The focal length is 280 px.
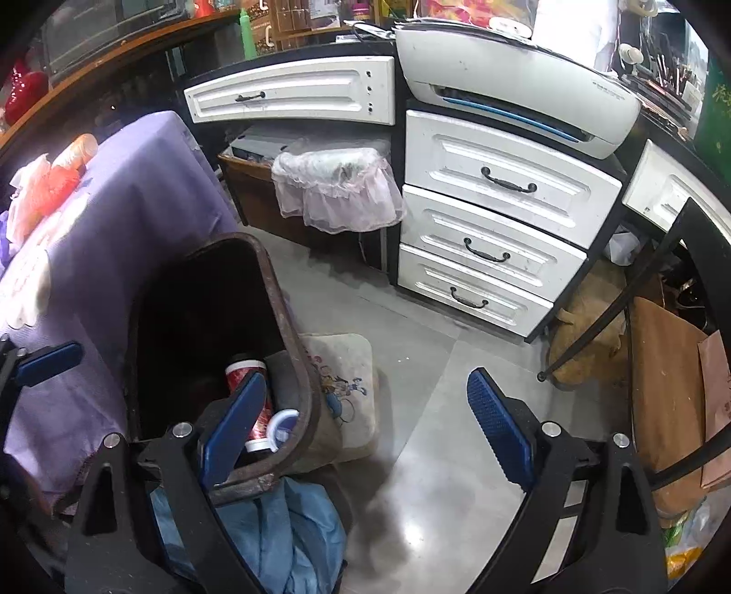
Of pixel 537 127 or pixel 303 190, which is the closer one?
pixel 537 127

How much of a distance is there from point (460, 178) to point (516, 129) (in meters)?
0.160

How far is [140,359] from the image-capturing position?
252 mm

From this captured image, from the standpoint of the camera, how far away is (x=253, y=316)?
450 mm

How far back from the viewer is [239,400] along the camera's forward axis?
0.088 metres

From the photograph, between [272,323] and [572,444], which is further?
[272,323]

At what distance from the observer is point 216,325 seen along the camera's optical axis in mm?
420

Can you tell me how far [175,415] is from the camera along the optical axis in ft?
0.986

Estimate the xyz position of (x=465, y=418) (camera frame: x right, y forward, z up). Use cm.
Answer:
(26.4, 66.9, -33.0)

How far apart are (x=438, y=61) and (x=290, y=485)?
2.322 feet

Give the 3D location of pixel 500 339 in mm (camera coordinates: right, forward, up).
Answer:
(416, 800, -138)

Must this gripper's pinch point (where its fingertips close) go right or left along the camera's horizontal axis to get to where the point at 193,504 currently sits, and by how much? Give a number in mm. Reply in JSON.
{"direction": "left", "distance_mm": 40}

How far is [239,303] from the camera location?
0.417 meters

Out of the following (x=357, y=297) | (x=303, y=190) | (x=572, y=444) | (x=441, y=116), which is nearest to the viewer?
(x=572, y=444)

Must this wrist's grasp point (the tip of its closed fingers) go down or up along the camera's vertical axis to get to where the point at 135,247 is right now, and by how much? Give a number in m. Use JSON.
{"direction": "up", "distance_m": 0.090}

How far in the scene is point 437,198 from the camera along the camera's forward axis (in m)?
0.562

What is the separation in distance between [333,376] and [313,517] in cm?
28.0

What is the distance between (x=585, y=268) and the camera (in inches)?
18.56

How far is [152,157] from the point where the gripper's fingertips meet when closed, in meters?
0.316

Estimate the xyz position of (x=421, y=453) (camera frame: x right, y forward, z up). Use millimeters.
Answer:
(138, 624, -401)

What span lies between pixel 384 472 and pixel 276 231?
3.161 ft

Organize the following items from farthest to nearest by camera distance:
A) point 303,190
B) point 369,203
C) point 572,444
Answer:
point 303,190, point 369,203, point 572,444

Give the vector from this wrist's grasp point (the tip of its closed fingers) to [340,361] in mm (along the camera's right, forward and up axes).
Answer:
(-54, 431, -98)

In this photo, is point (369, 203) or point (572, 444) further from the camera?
point (369, 203)

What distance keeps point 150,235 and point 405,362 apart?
69.1cm

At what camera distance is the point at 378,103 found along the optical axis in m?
0.451

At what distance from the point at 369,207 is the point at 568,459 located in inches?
24.57
